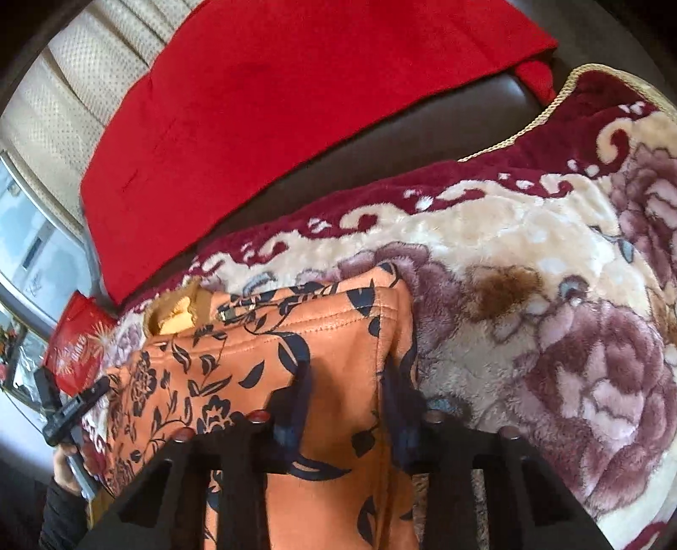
1. Camera distance of the surface at (260, 453)? Round it.
~7cm.
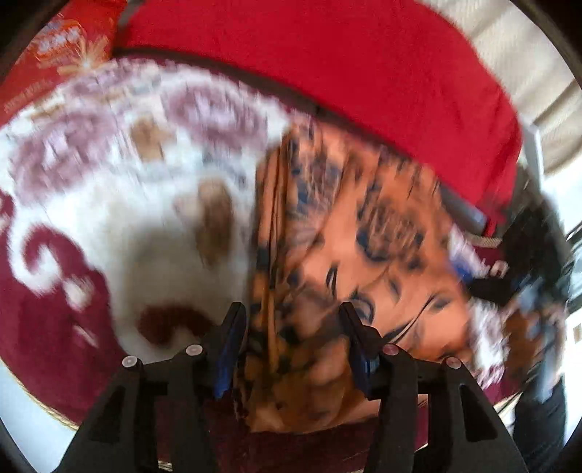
2. Camera distance of the surface at (231, 313)? Round it.
~10cm.
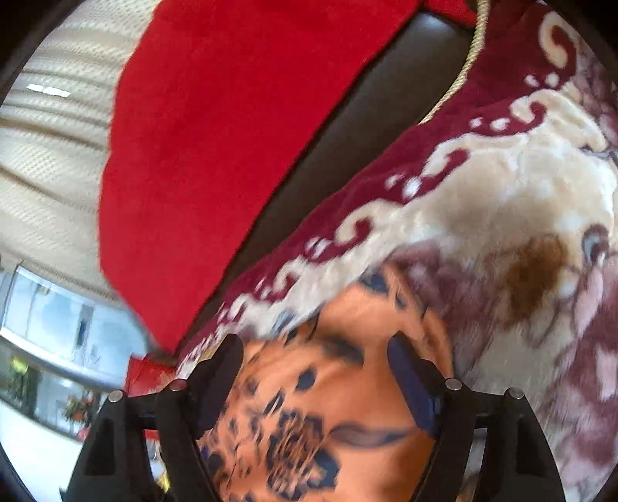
3. Camera distance of the surface at (208, 248)? Round it.
~43cm.
